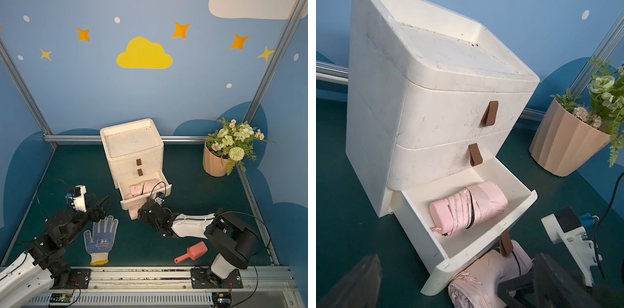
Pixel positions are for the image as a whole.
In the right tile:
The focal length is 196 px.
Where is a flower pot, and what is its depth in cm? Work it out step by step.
Position in the image: (562, 145)
Edges: (547, 171), (581, 121)
Apparent size = √((581 − 547)² + (171 − 121)²) = 60 px
Actual size ≈ 16.2 cm
Depth = focal length × actual size / apparent size = 196 × 16.2 / 60 = 52.9 cm
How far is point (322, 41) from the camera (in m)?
0.44
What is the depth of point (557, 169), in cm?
58.5
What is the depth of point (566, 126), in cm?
53.4
